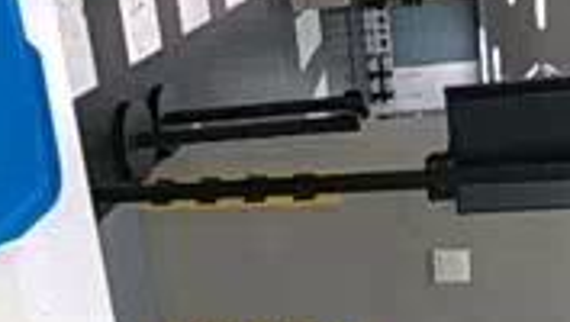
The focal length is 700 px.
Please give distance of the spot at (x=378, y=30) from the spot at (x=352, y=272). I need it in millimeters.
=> 8381 millimeters
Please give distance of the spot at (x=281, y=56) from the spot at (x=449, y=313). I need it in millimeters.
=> 3702 millimeters
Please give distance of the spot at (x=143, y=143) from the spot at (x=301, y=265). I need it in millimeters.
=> 772 millimeters
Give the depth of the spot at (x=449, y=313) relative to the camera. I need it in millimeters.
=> 2719 millimeters
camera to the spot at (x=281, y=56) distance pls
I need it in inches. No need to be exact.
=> 238 inches
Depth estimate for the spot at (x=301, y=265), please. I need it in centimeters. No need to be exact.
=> 276 centimeters
